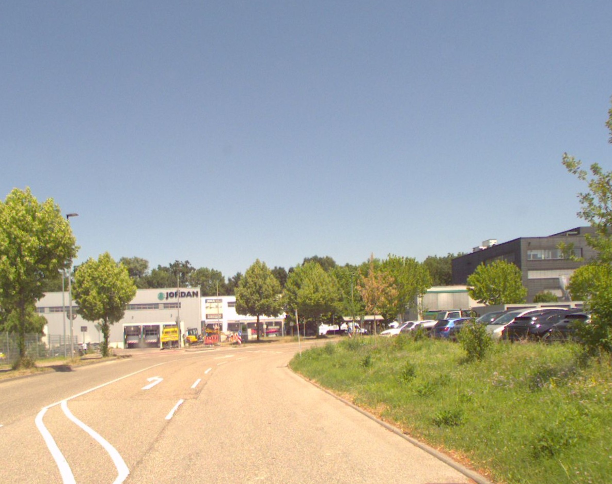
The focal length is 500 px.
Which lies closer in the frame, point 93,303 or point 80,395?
point 80,395

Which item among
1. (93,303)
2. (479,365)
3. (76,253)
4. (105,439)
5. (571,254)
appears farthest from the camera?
(93,303)

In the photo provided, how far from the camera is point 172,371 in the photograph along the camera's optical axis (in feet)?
70.0

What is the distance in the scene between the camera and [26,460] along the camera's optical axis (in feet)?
18.0

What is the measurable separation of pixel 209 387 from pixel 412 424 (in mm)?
8098

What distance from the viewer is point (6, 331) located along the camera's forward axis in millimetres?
46966

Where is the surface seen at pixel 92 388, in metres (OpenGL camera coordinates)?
(-6.46, -4.26, -13.82)

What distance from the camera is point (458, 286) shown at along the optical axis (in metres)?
83.5

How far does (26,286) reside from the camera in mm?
19274

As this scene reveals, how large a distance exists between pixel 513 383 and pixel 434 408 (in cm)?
160

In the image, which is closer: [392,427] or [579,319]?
[392,427]

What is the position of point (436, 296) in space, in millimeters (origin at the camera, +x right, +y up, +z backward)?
(19625, -8755, -82866)

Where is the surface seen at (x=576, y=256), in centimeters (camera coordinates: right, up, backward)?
(449, -33, -953)

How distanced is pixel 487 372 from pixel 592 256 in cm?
384

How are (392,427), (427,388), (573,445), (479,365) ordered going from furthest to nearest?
(479,365), (427,388), (392,427), (573,445)

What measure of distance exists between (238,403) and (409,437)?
4832 mm

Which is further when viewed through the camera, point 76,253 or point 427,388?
point 76,253

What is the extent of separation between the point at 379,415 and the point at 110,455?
16.2ft

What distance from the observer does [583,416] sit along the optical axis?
643 cm

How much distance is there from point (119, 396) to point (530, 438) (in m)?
9.78

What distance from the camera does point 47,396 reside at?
11.7 metres

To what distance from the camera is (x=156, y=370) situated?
2201 cm

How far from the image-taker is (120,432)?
7.30 metres
